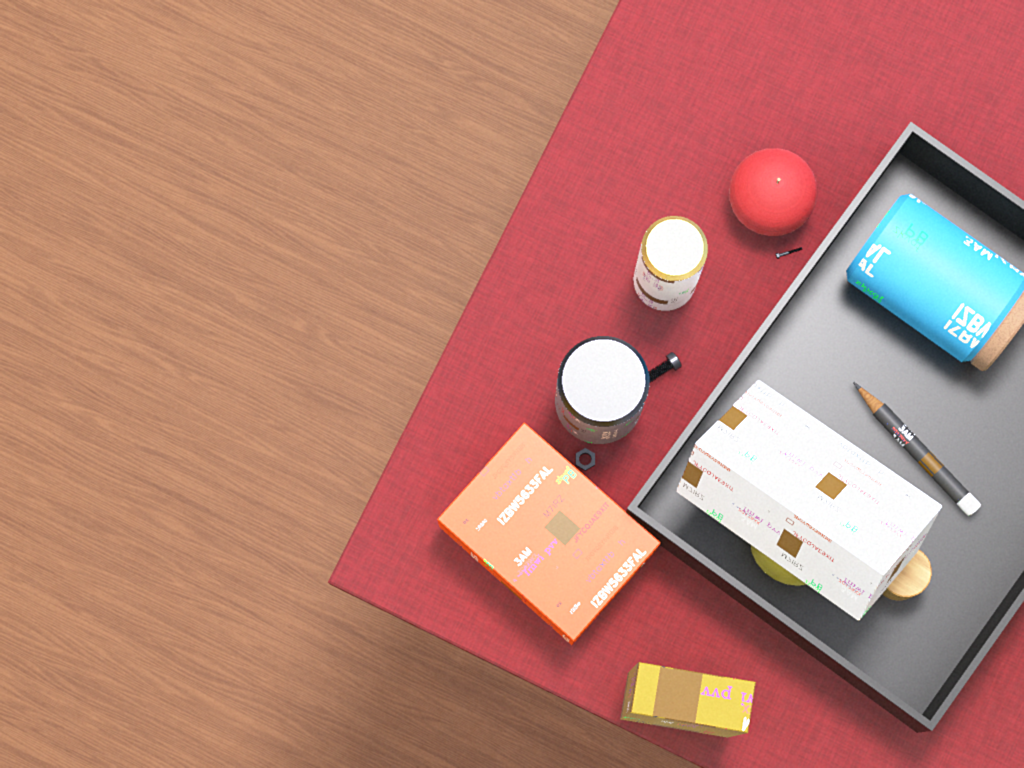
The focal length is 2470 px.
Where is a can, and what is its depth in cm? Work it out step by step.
Location: (601, 389)
Endpoints: (558, 375), (643, 404)
Span in the image = √((643 - 558)² + (404 - 375)²) = 90 px
Actual span ≈ 7.2 cm
Depth = focal length × actual span / span in the image = 2470 × 7.2 / 90 = 197.6 cm
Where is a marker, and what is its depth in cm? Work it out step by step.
Location: (920, 453)
Endpoints: (853, 382), (974, 510)
Span in the image = √((974 - 853)² + (510 - 382)²) = 176 px
Actual span ≈ 14.6 cm
Depth = focal length × actual span / span in the image = 2470 × 14.6 / 176 = 204.9 cm
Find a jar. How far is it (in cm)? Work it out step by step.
Location: (941, 282)
Endpoints: (873, 233), (1015, 333)
Span in the image = √((1015 - 873)² + (333 - 233)²) = 174 px
Actual span ≈ 14.1 cm
Depth = focal length × actual span / span in the image = 2470 × 14.1 / 174 = 200.2 cm
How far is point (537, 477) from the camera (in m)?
2.014
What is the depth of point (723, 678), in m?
1.871
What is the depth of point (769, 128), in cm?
212.7
